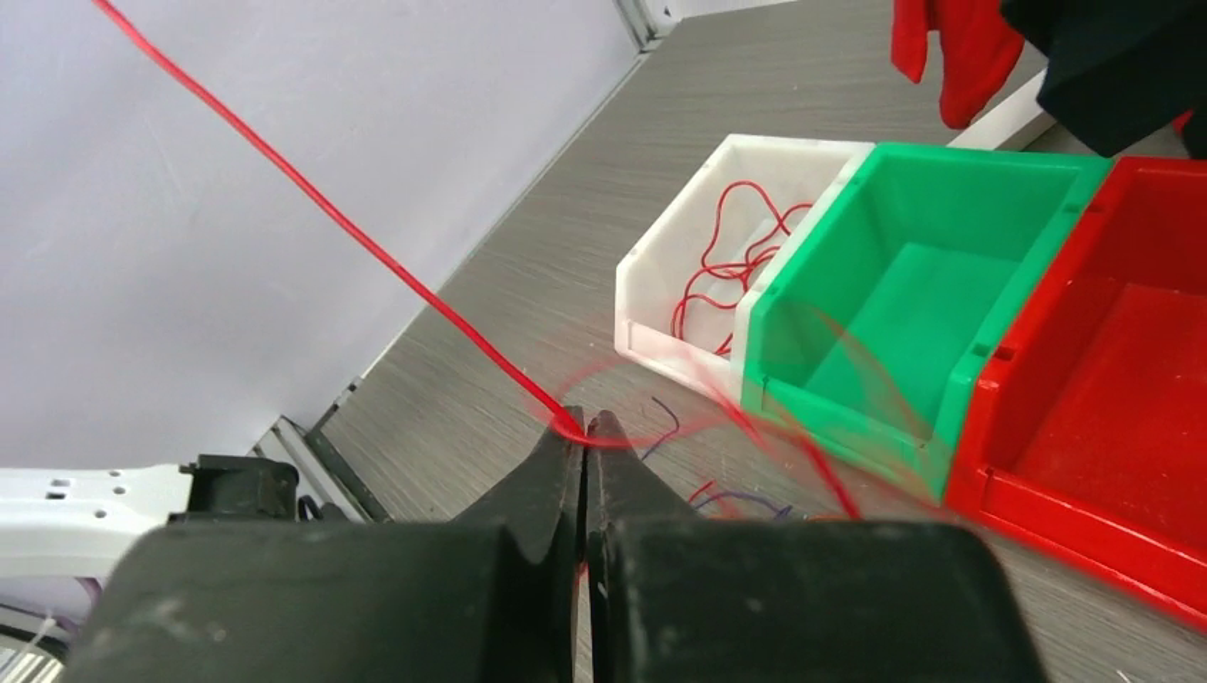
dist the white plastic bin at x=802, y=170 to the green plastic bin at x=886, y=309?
~0.114 m
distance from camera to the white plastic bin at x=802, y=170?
Its depth is about 0.431 m.
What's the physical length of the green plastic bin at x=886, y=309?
It's about 0.182 m long.
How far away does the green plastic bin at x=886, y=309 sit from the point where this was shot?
Close to 0.395 m.
